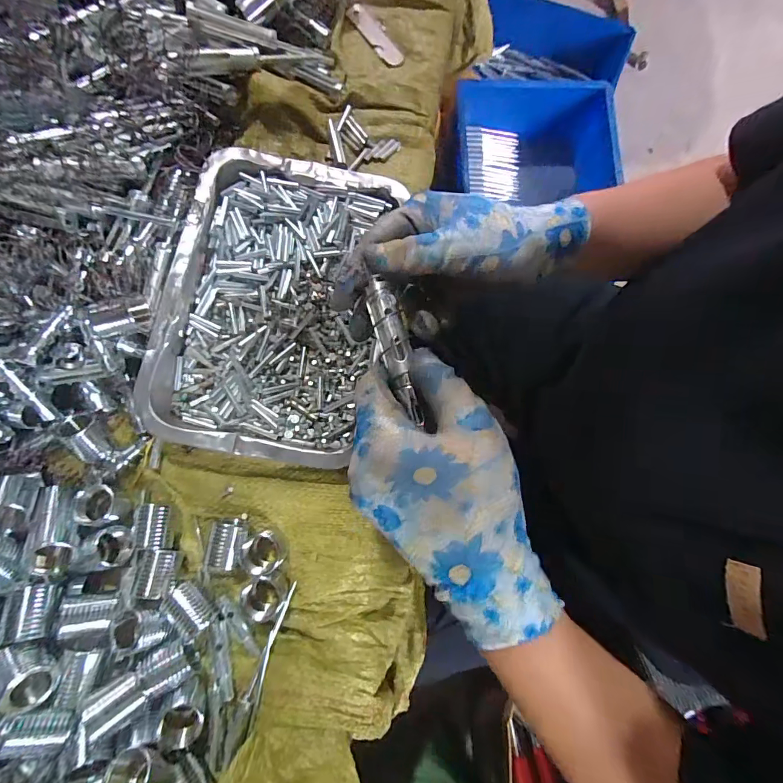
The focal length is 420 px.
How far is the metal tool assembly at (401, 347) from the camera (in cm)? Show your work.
Endpoints: (376, 276), (419, 427)
True size ≈ 9.1 cm
Size in the image = √((419 − 376)² + (427 − 276)²) = 157 px
Depth = focal length × true size / size in the image = 420 × 9.1 / 157 = 24.3 cm
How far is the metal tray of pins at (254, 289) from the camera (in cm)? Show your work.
Endpoints: (301, 159), (234, 455)
True size ≈ 25.2 cm
Size in the image = √((301 − 234)² + (455 − 159)²) = 303 px
Depth = focal length × true size / size in the image = 420 × 25.2 / 303 = 34.9 cm
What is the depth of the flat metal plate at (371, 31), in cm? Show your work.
Endpoints: (351, 5), (400, 66)
True size ≈ 7.8 cm
Size in the image = √((400 − 351)² + (66 − 5)²) = 78 px
Depth = focal length × true size / size in the image = 420 × 7.8 / 78 = 42.0 cm
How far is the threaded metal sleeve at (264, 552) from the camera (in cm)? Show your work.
Endpoints: (264, 529), (264, 575)
True size ≈ 3.4 cm
Size in the image = 575 − 529 = 46 px
Depth = focal length × true size / size in the image = 420 × 3.4 / 46 = 31.0 cm
